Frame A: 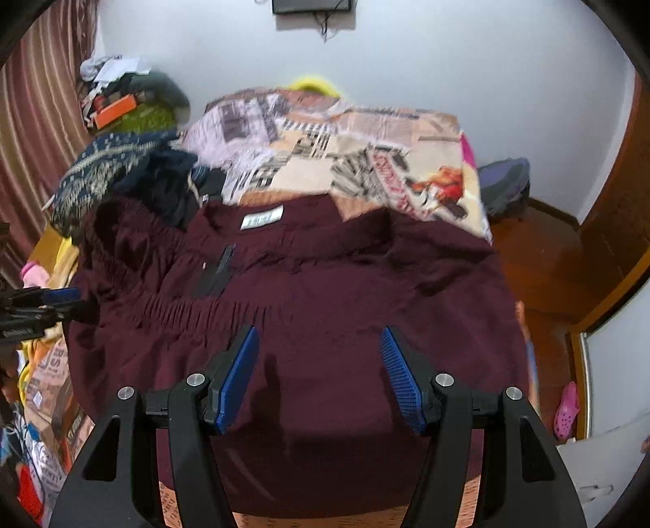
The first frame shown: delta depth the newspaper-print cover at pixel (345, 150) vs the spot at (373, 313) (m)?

about 0.320m

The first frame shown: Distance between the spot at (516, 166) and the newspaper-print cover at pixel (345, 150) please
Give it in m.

about 1.059m

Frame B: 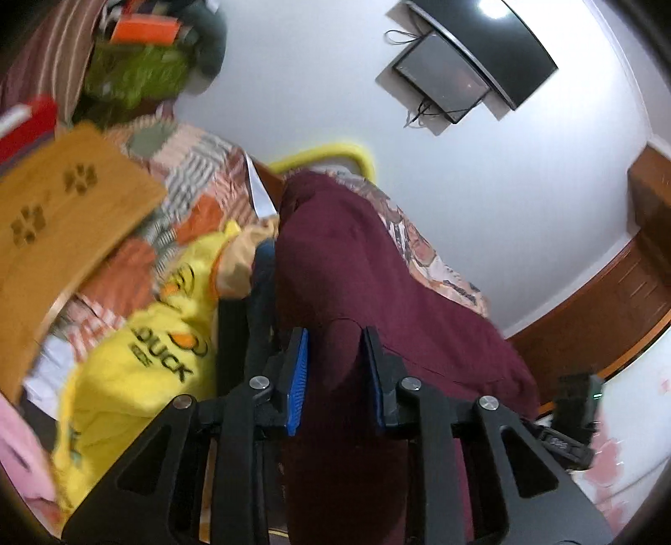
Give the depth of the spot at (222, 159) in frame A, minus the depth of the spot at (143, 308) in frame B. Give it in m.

0.183m

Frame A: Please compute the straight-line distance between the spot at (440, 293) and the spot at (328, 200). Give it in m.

about 0.149m

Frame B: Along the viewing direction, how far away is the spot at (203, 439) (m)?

about 0.060m

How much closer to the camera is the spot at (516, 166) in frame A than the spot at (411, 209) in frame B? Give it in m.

0.481m

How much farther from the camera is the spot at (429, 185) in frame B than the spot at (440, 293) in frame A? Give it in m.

1.069m

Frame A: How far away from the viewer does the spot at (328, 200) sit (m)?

about 0.264m

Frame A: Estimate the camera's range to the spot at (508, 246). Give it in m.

about 1.017m

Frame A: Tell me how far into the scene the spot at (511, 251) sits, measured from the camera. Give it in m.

about 0.997m

